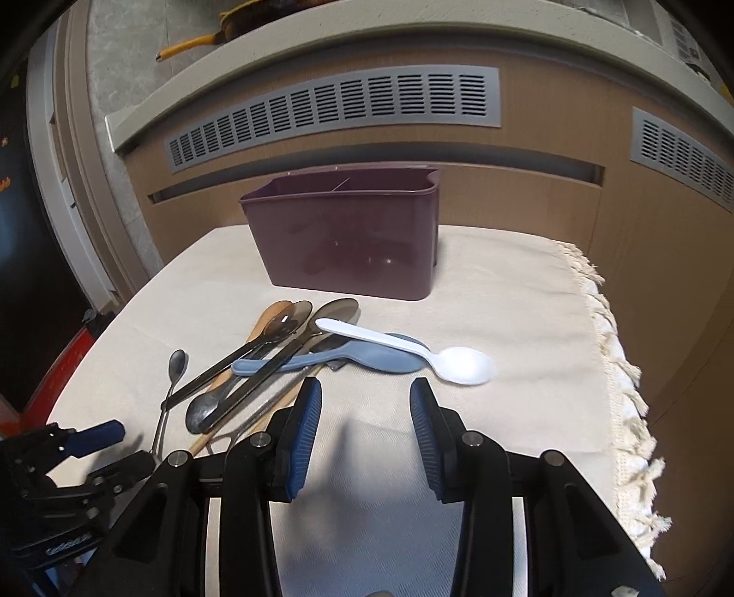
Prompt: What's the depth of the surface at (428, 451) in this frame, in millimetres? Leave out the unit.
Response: 83

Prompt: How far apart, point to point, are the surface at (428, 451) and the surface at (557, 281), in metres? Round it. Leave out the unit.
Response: 0.26

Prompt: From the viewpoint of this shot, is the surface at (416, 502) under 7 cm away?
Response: No.

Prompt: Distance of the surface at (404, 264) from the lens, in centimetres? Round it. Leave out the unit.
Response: 24

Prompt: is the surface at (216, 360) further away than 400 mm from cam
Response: No.

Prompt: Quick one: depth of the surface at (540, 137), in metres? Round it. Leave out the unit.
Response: 0.26

